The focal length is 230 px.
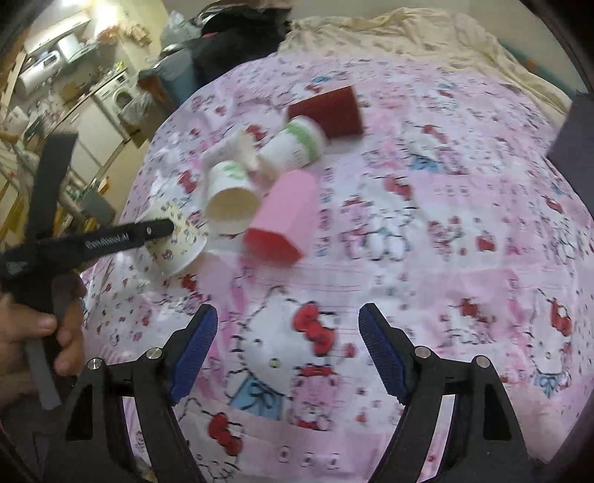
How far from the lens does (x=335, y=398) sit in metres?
0.16

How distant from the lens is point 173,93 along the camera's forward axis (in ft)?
1.42

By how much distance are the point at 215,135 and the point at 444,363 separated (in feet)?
1.55

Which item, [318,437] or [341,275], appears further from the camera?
[341,275]

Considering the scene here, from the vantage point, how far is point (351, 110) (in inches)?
11.05

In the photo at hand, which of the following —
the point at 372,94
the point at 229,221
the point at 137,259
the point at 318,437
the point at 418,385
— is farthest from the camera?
the point at 372,94

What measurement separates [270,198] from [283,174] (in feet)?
0.16

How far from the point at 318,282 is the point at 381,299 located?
0.07 m

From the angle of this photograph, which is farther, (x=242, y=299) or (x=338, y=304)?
(x=242, y=299)

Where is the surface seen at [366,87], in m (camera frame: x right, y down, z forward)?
(0.183, -0.369, 0.410)

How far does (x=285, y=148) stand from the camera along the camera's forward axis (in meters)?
0.28

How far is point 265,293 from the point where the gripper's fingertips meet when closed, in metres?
0.12

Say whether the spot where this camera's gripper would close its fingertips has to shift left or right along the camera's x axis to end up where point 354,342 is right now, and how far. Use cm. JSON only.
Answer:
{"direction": "right", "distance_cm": 6.0}

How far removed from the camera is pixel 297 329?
207 millimetres

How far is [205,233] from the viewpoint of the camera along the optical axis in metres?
0.30

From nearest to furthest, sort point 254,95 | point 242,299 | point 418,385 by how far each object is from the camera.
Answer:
point 418,385 < point 242,299 < point 254,95

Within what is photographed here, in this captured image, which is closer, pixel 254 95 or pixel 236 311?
pixel 236 311

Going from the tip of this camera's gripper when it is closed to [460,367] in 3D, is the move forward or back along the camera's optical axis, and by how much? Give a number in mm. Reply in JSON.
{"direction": "back", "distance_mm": 70}

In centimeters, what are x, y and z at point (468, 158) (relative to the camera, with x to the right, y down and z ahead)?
(29.1, -14.3, 26.0)

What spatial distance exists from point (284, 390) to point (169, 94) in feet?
2.10

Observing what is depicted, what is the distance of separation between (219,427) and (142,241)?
0.608 feet

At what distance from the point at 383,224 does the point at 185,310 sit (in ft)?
0.84

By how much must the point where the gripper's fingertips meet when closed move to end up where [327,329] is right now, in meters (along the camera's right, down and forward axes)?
(0.037, 0.040, 0.072)

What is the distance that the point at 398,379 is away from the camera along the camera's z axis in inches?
2.47

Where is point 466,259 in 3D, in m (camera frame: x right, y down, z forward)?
(0.206, 0.014, 0.203)

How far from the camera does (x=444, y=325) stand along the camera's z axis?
0.593 ft

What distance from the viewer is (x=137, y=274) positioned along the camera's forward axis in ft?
0.92
